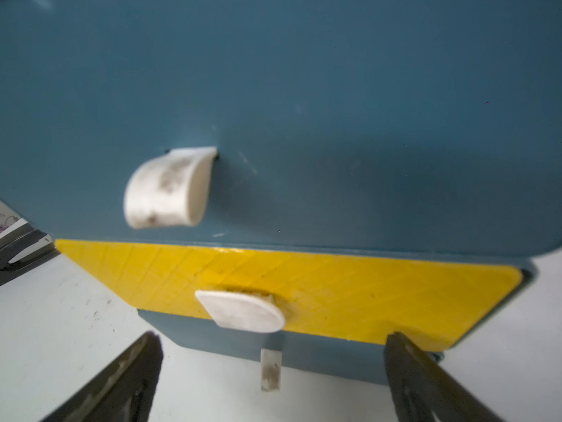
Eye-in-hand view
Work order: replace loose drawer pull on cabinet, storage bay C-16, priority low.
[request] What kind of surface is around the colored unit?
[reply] It is surrounded by a plain, pale white or light grey surface.
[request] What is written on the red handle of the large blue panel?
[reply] That handle is white, not red, and no writing is visible on it.
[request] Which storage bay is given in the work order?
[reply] C-16
[request] Say whether the surface at (500, 261) is located less than 0.04 metres from the camera that shot this.
[reply] No.
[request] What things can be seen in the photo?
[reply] Blue and yellow panels, white handles, dark gripper fingers
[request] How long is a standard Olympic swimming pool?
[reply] 50 metres
[request] Find the distance between the yellow drawer seen at (348, 288) and the camera. Measure in metres. Roughly is fine.
[reply] 0.09
